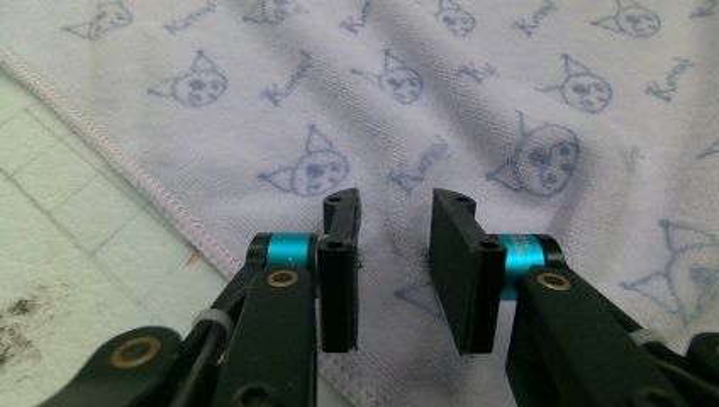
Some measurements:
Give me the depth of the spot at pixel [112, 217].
11.9 centimetres
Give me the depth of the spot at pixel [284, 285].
6.9 centimetres
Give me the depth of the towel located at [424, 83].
13.2 centimetres
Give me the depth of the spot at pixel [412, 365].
8.5 centimetres
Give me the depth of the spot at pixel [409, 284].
9.3 centimetres
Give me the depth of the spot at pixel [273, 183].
10.6 centimetres
